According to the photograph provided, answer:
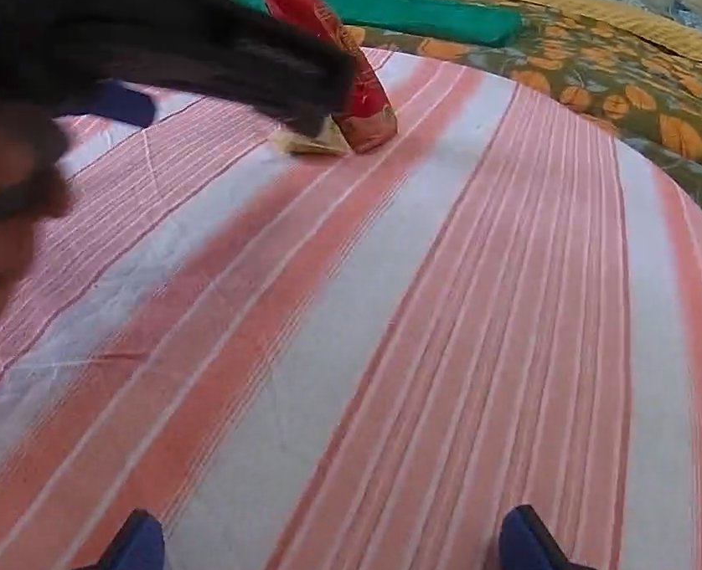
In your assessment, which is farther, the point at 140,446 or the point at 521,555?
the point at 140,446

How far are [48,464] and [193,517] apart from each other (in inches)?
1.86

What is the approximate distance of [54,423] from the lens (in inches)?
5.11

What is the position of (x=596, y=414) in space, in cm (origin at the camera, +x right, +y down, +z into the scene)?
(7.7, 3.7, 14.5)

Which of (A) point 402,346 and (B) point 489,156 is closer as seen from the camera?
(A) point 402,346

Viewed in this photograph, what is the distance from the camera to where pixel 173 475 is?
12.1 cm

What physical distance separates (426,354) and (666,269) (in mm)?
143

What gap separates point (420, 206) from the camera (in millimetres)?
232

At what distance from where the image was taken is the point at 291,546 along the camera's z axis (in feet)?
0.357

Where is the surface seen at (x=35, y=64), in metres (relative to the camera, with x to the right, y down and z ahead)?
(-0.062, -0.049, 0.085)

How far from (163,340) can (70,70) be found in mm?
92

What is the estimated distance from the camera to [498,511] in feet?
0.390

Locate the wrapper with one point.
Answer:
(312,148)

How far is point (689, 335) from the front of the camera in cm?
18.0

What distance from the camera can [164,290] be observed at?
17.7cm

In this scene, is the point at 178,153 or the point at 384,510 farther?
the point at 178,153

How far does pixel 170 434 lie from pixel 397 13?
58.1 cm

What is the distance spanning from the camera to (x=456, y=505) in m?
0.120
